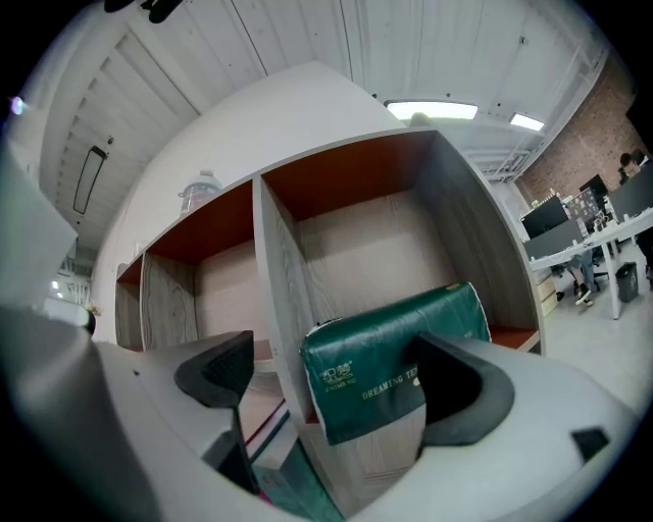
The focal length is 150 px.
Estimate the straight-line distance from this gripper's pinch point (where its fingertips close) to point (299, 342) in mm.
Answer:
55

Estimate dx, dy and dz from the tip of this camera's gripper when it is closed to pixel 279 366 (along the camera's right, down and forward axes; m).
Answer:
(-0.035, 0.036, 0.002)

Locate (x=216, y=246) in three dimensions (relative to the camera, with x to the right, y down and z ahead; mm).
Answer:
(-237, -27, 281)

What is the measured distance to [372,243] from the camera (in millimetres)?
250

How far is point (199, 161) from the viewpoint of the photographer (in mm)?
452

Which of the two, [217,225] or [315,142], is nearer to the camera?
[217,225]

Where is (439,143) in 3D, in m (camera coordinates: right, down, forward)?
(0.146, -0.154, 0.150)

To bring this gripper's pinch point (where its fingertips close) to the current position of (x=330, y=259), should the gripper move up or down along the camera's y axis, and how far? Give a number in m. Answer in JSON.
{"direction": "up", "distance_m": 0.053}

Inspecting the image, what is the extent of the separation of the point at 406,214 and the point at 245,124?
0.695m

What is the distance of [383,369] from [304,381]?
8.4 cm

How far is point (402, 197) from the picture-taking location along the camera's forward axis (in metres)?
0.260

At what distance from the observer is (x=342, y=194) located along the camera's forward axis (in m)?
0.238

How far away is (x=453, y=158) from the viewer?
14.0 centimetres

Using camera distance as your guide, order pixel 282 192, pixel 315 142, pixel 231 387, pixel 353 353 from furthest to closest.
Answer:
1. pixel 315 142
2. pixel 282 192
3. pixel 353 353
4. pixel 231 387

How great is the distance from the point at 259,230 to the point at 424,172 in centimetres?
25.8

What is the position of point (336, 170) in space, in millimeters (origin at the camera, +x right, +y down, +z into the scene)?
(9, -119, 189)

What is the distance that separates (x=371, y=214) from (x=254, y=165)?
1.127 ft

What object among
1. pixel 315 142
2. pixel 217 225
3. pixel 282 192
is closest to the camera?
pixel 282 192

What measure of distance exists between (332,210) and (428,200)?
0.172 metres

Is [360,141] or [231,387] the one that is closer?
[231,387]

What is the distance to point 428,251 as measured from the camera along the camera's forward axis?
0.756ft

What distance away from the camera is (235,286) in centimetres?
27.8

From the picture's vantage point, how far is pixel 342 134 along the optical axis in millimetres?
333

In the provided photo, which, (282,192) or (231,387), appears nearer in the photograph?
(231,387)

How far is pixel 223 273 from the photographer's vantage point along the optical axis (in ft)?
0.953

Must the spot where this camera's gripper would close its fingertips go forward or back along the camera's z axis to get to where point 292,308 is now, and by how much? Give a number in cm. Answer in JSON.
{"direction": "forward", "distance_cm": 4.8}

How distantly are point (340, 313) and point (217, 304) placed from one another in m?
0.256
